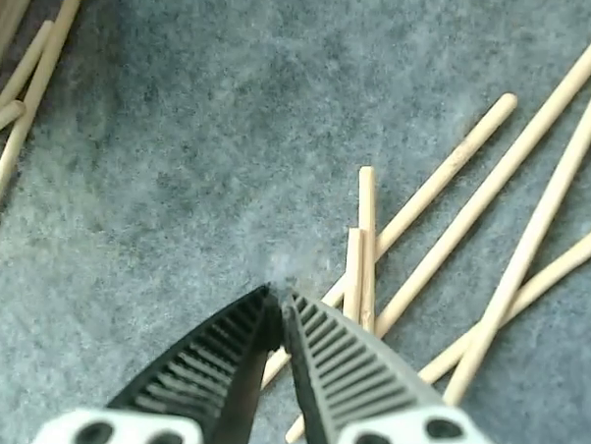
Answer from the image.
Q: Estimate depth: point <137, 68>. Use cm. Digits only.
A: 17.4
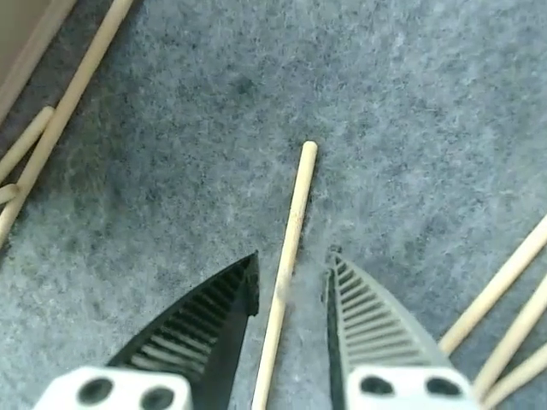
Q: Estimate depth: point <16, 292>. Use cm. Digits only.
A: 17.3
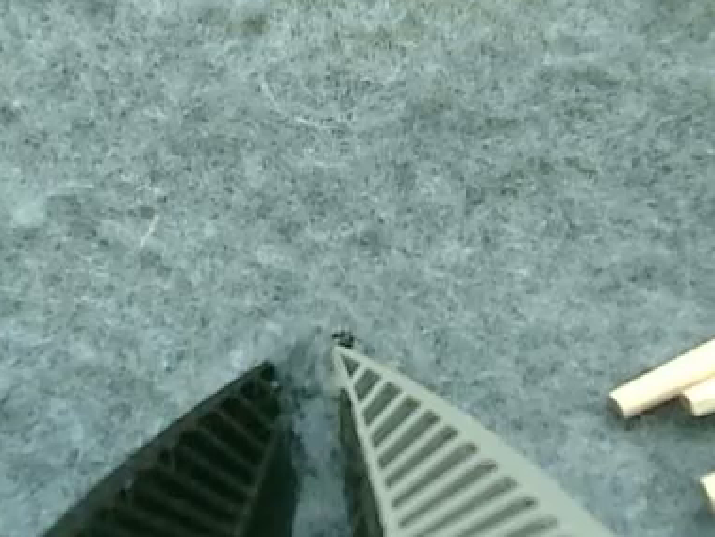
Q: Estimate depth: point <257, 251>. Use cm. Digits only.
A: 13.4
